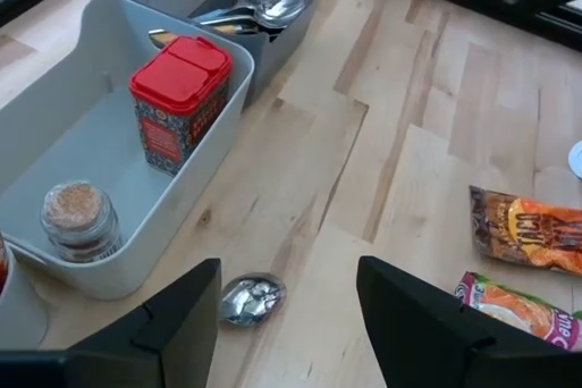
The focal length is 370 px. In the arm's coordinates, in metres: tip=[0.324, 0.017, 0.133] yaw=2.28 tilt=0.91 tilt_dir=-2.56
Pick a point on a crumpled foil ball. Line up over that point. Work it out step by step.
Crumpled foil ball: pixel (252, 301)
Spot straight below the gripper: (238, 358)
Error right in the picture ≈ 0.009 m
Error up in the picture ≈ 0.036 m
Picture right, in the arm's axes = (cos(yaw), sin(yaw)) = (cos(2.28), sin(2.28)) = (-0.651, 0.759)
Picture up, in the arm's axes = (-sin(yaw), cos(yaw)) = (-0.759, -0.651)
Move = error right × picture right + error up × picture up = 0.009 × (-0.651, 0.759) + 0.036 × (-0.759, -0.651) = (-0.033, -0.017) m
Target = tip + move = (0.324, 0.017) + (-0.033, -0.017) = (0.291, 0.000) m
Distance to move = √((-0.033)² + (-0.017)²) = 0.037 m
Lined up before the move (within 0.02 m)? 0.037 ≥ 0.02, so no
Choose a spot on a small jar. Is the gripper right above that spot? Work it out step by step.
Small jar: pixel (77, 216)
Spot straight below the gripper: (238, 358)
Error right in the picture ≈ -0.096 m
Error up in the picture ≈ 0.060 m
Picture right, in the arm's axes = (cos(yaw), sin(yaw)) = (cos(2.28), sin(2.28)) = (-0.651, 0.759)
Picture up, in the arm's axes = (-sin(yaw), cos(yaw)) = (-0.759, -0.651)
Move = error right × picture right + error up × picture up = -0.096 × (-0.651, 0.759) + 0.060 × (-0.759, -0.651) = (0.017, -0.112) m
Target = tip + move = (0.324, 0.017) + (0.017, -0.112) = (0.341, -0.095) m
Distance to move = √(0.017² + (-0.112)²) = 0.113 m
Lined up (within 0.02 m)? 0.113 ≥ 0.02, so no
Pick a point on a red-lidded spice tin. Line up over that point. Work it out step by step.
Red-lidded spice tin: pixel (174, 102)
Spot straight below the gripper: (238, 358)
Error right in the picture ≈ -0.051 m
Error up in the picture ≈ 0.132 m
Picture right, in the arm's axes = (cos(yaw), sin(yaw)) = (cos(2.28), sin(2.28)) = (-0.651, 0.759)
Picture up, in the arm's axes = (-sin(yaw), cos(yaw)) = (-0.759, -0.651)
Move = error right × picture right + error up × picture up = -0.051 × (-0.651, 0.759) + 0.132 × (-0.759, -0.651) = (-0.067, -0.125) m
Target = tip + move = (0.324, 0.017) + (-0.067, -0.125) = (0.257, -0.108) m
Distance to move = √((-0.067)² + (-0.125)²) = 0.142 m
Lined up before the move (within 0.02 m)? 0.142 ≥ 0.02, so no
